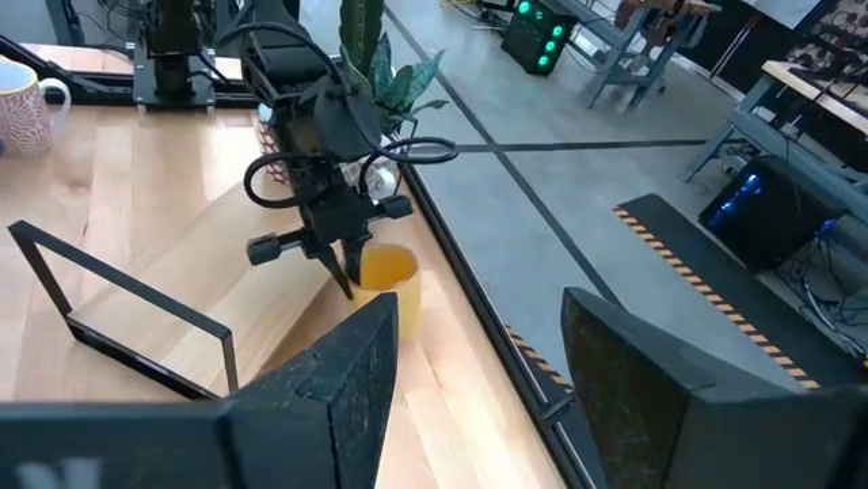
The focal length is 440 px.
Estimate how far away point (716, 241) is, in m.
2.390
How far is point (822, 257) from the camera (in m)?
2.189
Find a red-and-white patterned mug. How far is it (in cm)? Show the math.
Location: (29, 124)
Edge pixels: (35, 74), (35, 156)
Apparent span = 156 - 74 = 82 px
Real span: about 11.4 cm
Distance from the camera = focal length * real span / apparent span = 440 * 11.4 / 82 = 61.2 cm
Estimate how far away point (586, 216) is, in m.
2.236
